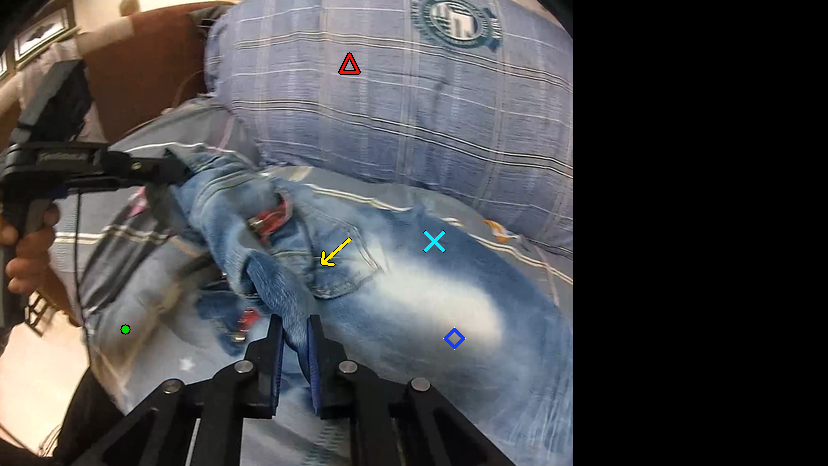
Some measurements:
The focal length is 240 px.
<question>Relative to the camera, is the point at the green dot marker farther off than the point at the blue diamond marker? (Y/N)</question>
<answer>Y</answer>
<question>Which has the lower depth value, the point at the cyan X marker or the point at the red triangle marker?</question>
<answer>the point at the cyan X marker</answer>
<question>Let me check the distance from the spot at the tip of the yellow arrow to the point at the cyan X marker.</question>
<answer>11.0cm</answer>
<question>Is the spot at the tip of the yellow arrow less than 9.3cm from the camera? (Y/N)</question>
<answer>N</answer>
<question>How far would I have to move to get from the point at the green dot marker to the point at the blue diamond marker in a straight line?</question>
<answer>32.6cm</answer>
